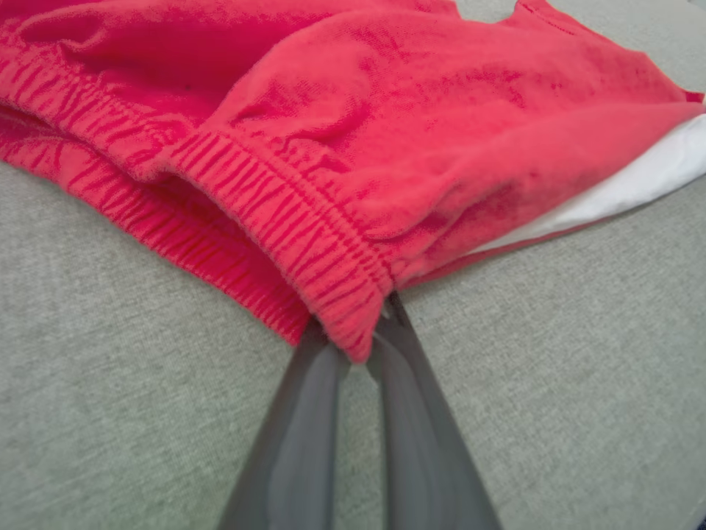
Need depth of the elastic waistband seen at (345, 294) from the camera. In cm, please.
Around 8.1 cm
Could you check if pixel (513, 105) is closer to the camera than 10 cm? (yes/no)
No
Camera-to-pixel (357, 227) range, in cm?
Around 9.3 cm
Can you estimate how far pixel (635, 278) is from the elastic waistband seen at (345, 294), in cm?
Around 12.4 cm
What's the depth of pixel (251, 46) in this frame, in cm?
Around 11.9 cm
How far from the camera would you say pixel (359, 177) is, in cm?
Around 10.2 cm
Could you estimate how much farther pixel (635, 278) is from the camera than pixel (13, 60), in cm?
Around 3.5 cm
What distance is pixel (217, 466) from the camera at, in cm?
Around 8.5 cm
